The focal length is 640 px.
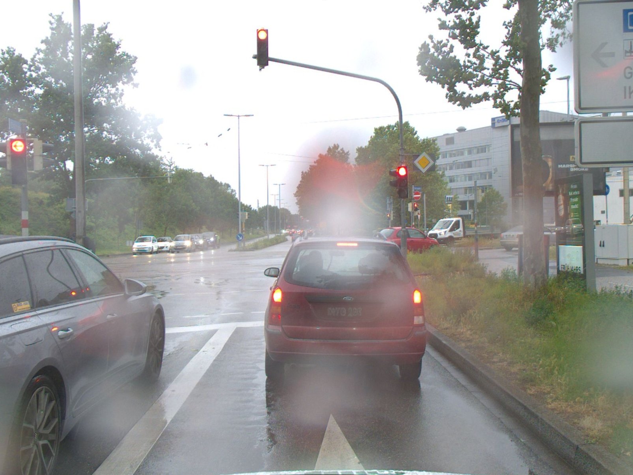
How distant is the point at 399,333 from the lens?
6.08 m

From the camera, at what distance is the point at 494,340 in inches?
318

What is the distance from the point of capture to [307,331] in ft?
19.9

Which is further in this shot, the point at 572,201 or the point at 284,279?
the point at 572,201

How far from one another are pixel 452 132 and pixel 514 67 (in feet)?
3.08

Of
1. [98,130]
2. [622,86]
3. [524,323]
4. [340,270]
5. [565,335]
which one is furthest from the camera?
[98,130]

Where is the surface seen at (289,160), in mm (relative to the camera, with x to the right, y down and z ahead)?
(-257, -707, 6136)

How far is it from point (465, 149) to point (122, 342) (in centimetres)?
423

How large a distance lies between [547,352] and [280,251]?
3178mm

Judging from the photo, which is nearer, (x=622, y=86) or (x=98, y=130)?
(x=622, y=86)

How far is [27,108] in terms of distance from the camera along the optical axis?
6120 centimetres

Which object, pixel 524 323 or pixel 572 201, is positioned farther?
pixel 524 323

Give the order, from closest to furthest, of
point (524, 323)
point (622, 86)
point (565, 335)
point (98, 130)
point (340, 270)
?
point (340, 270) → point (622, 86) → point (565, 335) → point (524, 323) → point (98, 130)

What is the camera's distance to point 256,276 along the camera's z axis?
607 cm

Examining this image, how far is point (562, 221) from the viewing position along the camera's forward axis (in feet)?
23.0

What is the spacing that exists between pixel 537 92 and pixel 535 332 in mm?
2888

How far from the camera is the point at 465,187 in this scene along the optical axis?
7219mm

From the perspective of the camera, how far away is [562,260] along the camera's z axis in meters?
7.00

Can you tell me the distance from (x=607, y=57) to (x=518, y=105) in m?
1.01

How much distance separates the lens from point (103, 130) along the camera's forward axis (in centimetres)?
5954

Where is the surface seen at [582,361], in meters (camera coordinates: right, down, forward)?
(2.68, 1.19, 6.43)

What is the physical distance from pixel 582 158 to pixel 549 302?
7.89ft

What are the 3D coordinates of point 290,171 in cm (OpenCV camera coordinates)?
(-25, -60, 616)
